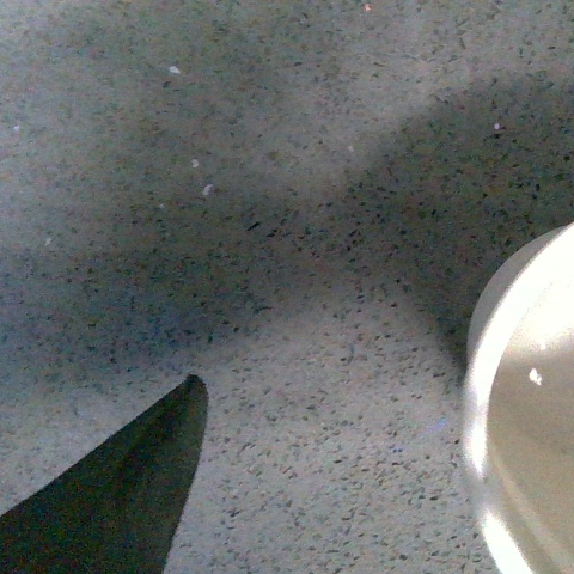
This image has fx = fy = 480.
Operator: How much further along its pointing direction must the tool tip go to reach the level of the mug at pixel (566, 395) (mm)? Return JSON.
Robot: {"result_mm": 47}
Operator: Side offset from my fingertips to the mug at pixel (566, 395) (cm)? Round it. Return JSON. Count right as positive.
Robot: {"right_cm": 7}
